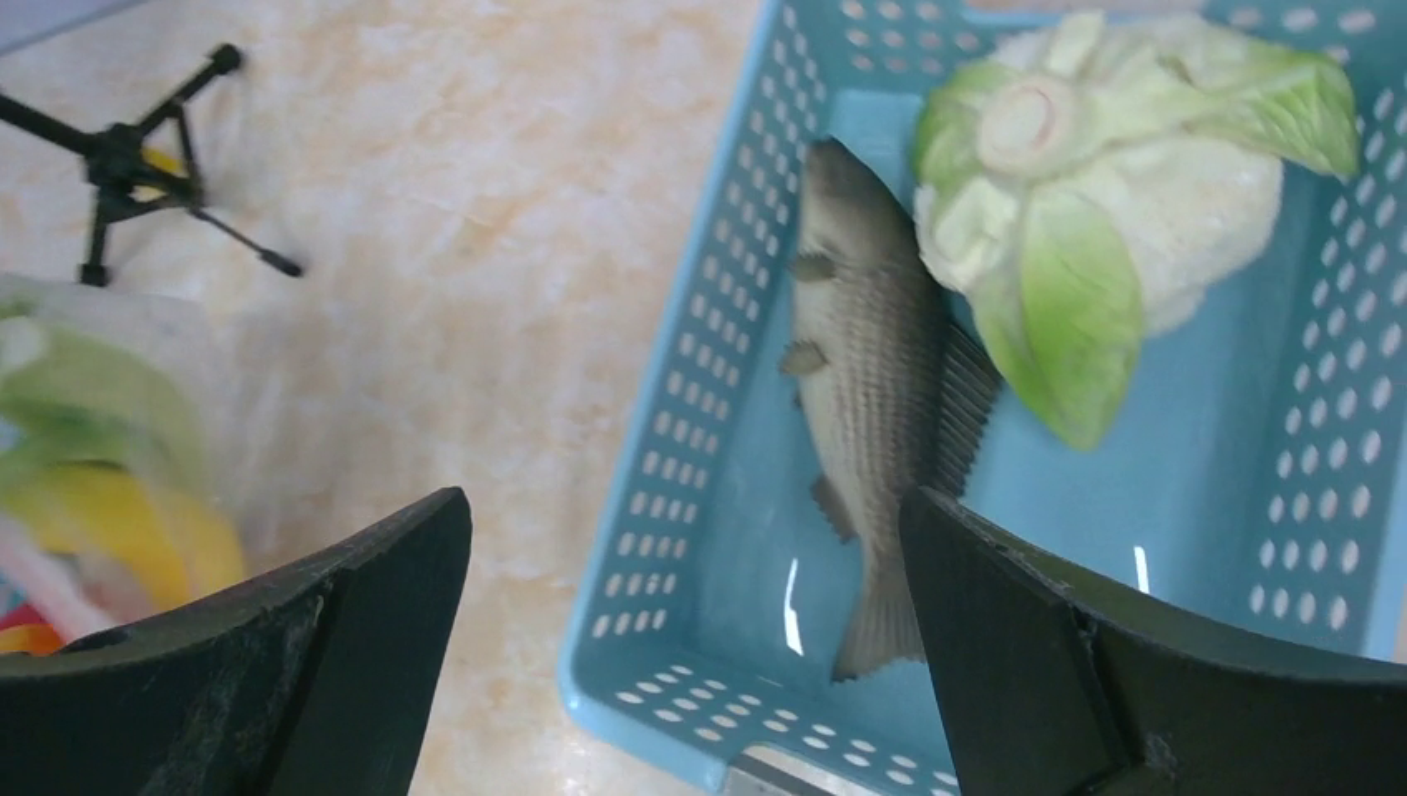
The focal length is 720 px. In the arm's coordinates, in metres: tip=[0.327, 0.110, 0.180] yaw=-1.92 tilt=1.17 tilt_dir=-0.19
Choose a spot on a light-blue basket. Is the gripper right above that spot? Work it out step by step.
Light-blue basket: at (1228, 506)
Going straight down, the gripper lands at: (832, 552)
Error right in the image ≈ 0.141 m
Error up in the image ≈ 0.012 m
Image right, in the arm's axes = (cos(yaw), sin(yaw)) = (cos(-1.92), sin(-1.92)) = (-0.342, -0.940)
Image up, in the arm's axes = (-sin(yaw), cos(yaw)) = (0.940, -0.342)
Move = error right × image right + error up × image up = 0.141 × (-0.342, -0.940) + 0.012 × (0.940, -0.342) = (-0.037, -0.137) m
New position = tip + move = (0.327, 0.110) + (-0.037, -0.137) = (0.290, -0.027) m
Length of the move = √((-0.037)² + (-0.137)²) = 0.142 m
Lined up (within 0.02 m)? 0.142 ≥ 0.02, so no
